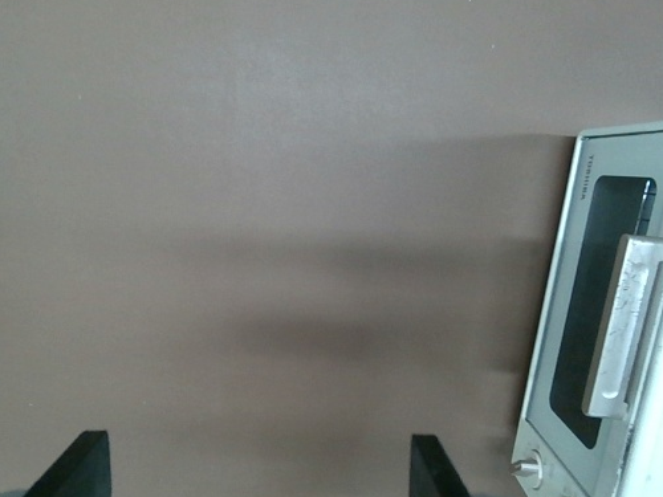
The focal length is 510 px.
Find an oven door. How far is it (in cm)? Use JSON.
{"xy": [614, 338], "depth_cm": 35.5}
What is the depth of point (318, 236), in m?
0.54
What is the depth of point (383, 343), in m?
0.56
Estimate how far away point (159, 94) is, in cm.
51.8
